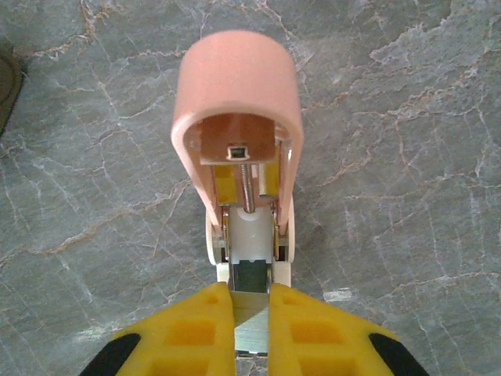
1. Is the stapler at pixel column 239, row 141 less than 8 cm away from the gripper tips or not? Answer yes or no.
Yes.
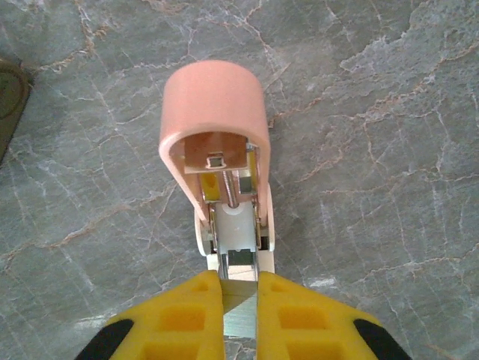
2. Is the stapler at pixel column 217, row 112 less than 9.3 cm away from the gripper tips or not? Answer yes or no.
Yes.
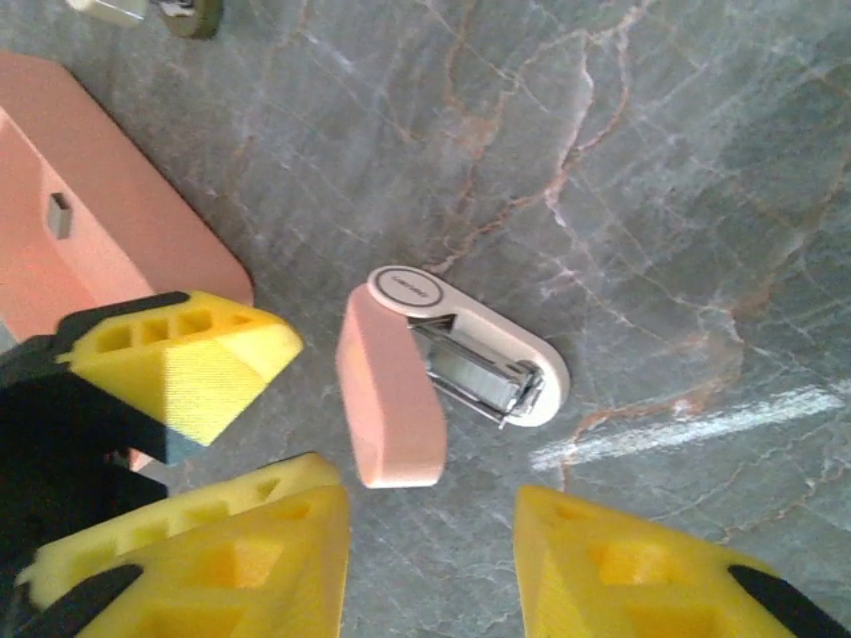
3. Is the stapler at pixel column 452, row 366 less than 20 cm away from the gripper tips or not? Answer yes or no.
Yes.
